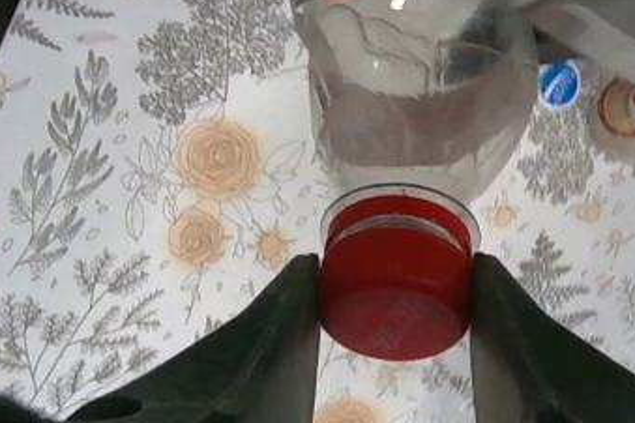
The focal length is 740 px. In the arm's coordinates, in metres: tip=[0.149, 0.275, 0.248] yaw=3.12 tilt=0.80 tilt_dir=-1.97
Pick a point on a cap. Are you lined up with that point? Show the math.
Cap: at (399, 242)
Going straight down, the gripper lands at: (396, 271)
Gap right in the picture ≈ -0.005 m
Gap up in the picture ≈ 0.010 m
Picture right, in the arm's axes = (cos(yaw), sin(yaw)) = (cos(3.12), sin(3.12)) = (-1.000, 0.022)
Picture up, in the arm's axes = (-sin(yaw), cos(yaw)) = (-0.022, -1.000)
Move = gap right × picture right + gap up × picture up = -0.005 × (-1.000, 0.022) + 0.010 × (-0.022, -1.000) = (0.005, -0.010) m
Goal = tip + move = (0.149, 0.275) + (0.005, -0.010) = (0.154, 0.265) m
Length of the move = √(0.005² + (-0.010)²) = 0.011 m
Lined up (within 0.02 m)? 0.011 < 0.02, so yes
